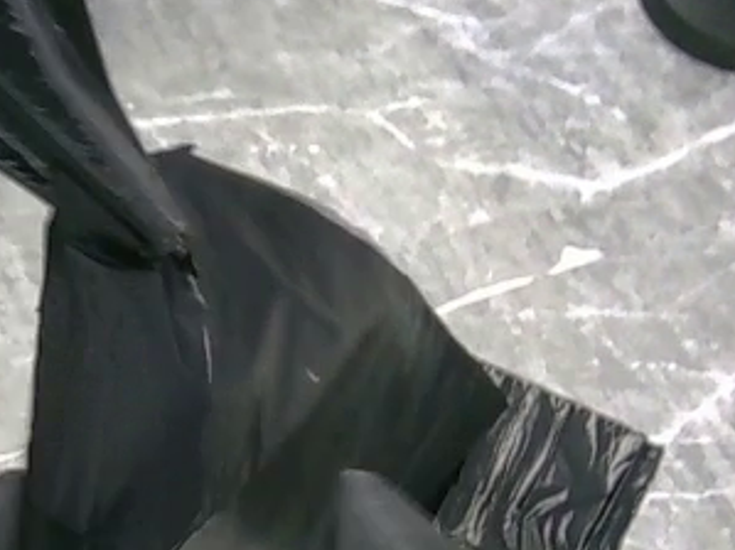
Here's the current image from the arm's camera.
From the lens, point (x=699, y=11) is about fifty-three centimetres away.
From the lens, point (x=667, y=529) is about forty-three centimetres away.
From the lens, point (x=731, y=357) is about forty-seven centimetres away.
